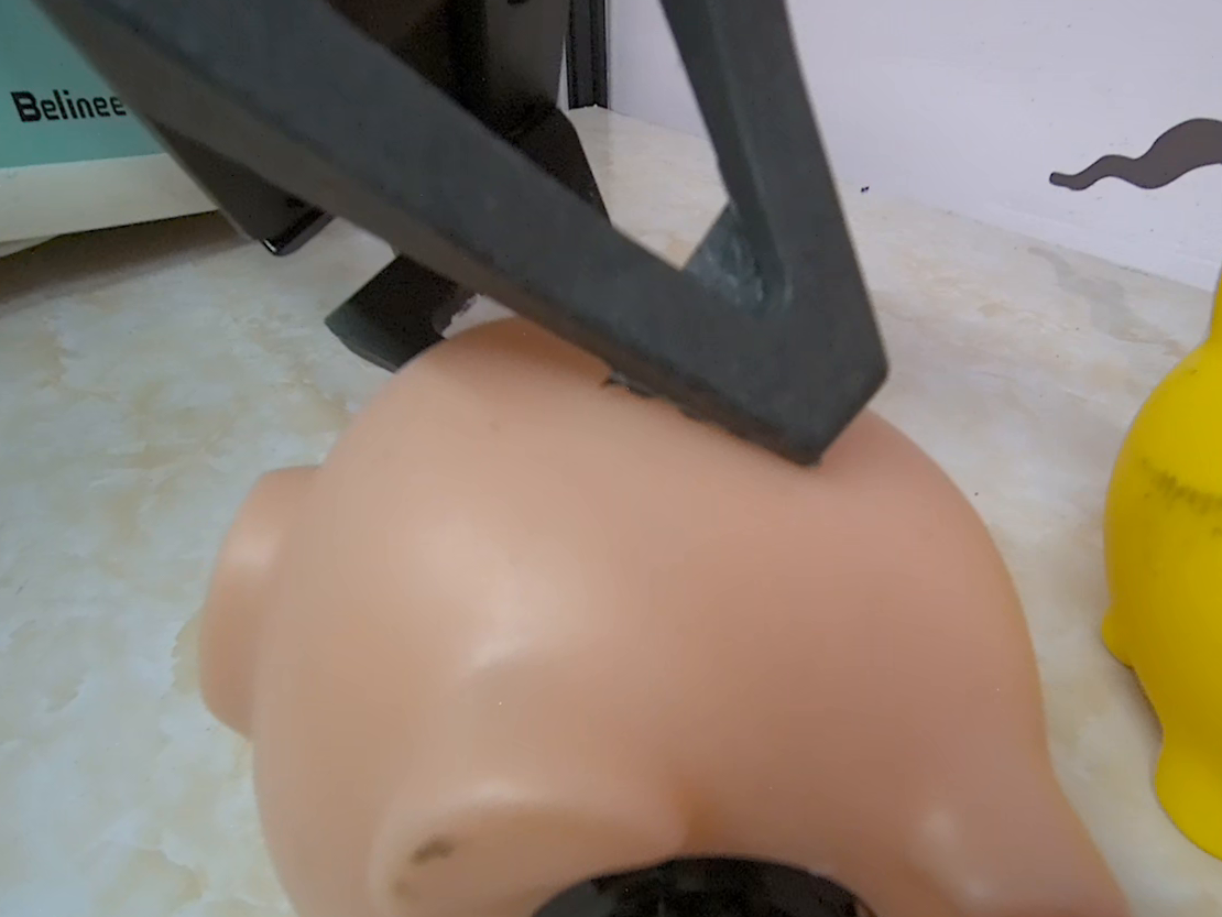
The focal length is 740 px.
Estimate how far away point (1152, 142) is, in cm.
44.8
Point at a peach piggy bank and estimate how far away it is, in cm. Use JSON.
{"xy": [582, 643], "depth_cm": 7.4}
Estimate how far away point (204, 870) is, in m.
0.153
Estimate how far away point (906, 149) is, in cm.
55.0
